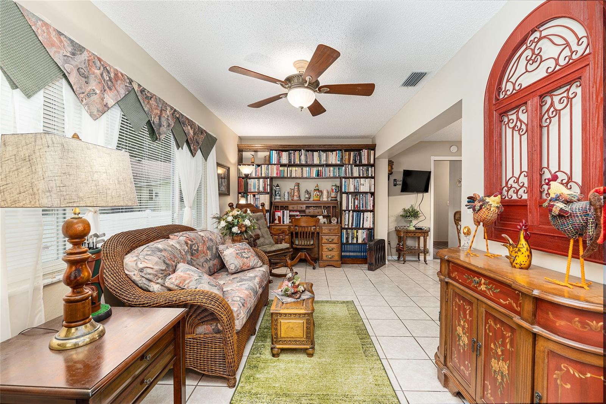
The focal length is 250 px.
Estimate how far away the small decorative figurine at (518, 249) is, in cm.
140.0
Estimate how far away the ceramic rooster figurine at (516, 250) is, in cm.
140.0
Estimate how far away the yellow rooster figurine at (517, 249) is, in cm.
140.0
